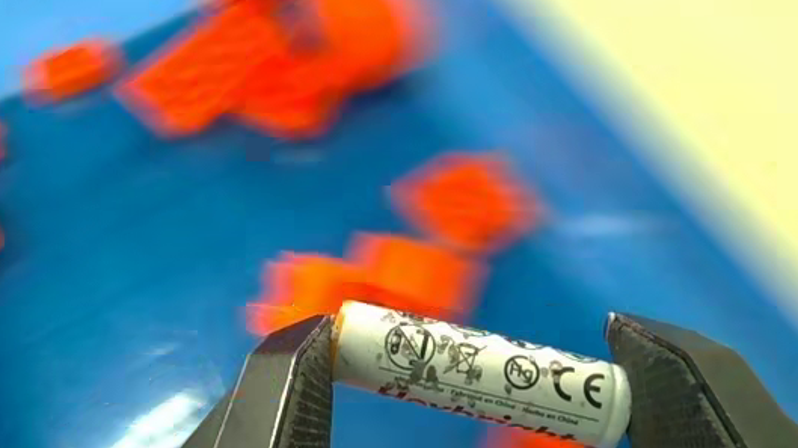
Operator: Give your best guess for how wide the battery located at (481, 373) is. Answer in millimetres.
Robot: 14 millimetres.
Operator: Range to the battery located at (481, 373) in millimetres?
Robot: 94 millimetres.
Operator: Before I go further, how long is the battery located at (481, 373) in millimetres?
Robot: 47 millimetres.
